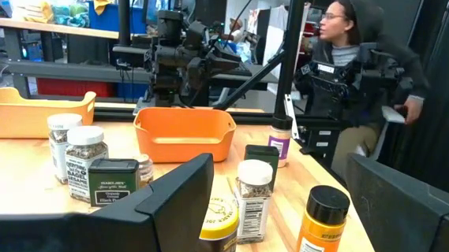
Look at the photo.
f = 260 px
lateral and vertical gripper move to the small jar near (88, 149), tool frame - 25 cm left, then 11 cm down.
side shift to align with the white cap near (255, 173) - 1 cm left.
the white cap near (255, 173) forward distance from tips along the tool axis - 18 cm.
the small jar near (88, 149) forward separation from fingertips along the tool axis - 24 cm.
